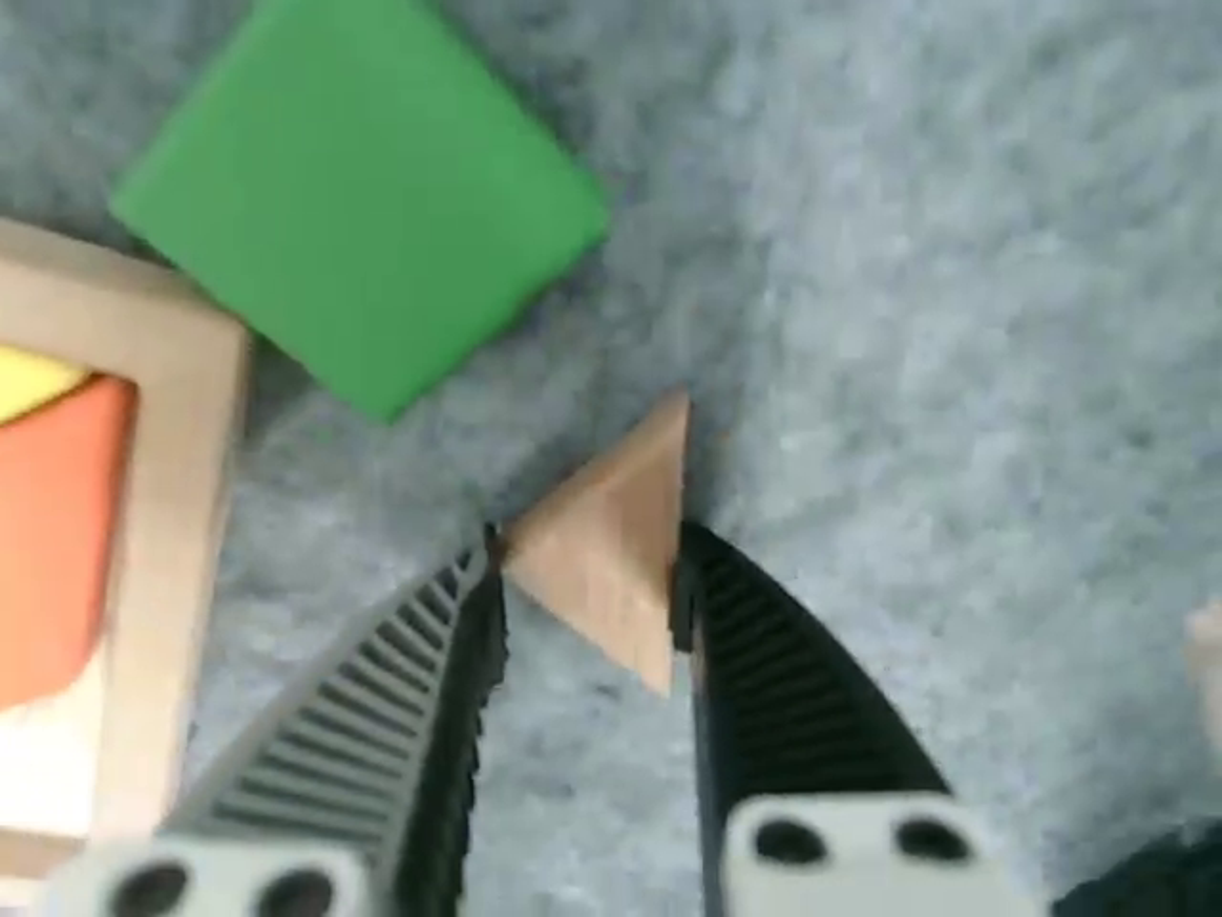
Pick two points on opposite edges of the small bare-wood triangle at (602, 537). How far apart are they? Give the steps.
Physical size: about 2.3 cm
Edge pixels: (505, 531), (678, 543)
Apparent size = sqrt((678 - 505)^2 + (543 - 531)^2) = 173 px
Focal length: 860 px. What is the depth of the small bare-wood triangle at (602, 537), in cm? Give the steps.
Depth = focal length * physical size / apparent size = 860 * 2.3 / 173 = 11.4 cm
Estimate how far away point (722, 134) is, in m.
0.088
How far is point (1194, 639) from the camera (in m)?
0.138
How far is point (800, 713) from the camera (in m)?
0.089
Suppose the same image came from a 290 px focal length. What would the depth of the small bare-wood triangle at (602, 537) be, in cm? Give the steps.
Depth = focal length * physical size / apparent size = 290 * 2.3 / 173 = 3.9 cm
